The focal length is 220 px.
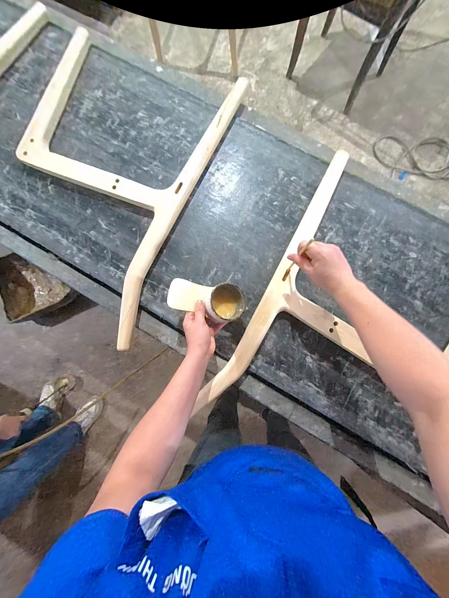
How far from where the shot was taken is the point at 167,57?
1.49 metres

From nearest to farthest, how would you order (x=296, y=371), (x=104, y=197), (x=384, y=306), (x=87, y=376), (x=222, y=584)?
(x=222, y=584), (x=384, y=306), (x=296, y=371), (x=104, y=197), (x=87, y=376)

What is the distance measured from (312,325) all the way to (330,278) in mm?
167

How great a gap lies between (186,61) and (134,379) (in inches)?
80.48

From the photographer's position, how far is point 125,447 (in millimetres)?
340

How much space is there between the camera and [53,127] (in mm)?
633

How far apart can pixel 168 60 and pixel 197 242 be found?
67.97 inches

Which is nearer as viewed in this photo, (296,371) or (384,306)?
(384,306)

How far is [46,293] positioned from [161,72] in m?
1.24

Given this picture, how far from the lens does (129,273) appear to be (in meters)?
0.56

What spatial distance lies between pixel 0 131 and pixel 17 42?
11.04 inches

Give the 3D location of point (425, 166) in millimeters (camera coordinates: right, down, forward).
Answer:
(1175, -777, 1304)

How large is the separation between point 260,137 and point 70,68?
59.6 cm

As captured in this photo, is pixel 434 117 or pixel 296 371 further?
pixel 434 117

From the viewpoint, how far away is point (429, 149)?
1.30 m

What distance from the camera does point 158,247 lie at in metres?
0.58

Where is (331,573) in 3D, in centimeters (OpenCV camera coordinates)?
(8.3, 21.2, 17.2)

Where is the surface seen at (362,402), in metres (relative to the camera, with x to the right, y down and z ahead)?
(0.331, 0.249, 0.534)

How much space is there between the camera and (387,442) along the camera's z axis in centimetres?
51.6

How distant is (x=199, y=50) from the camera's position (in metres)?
1.46

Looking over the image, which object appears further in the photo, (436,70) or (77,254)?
(436,70)

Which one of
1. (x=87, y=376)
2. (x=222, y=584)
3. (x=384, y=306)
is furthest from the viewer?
(x=87, y=376)

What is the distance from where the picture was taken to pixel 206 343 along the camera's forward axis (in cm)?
44.5
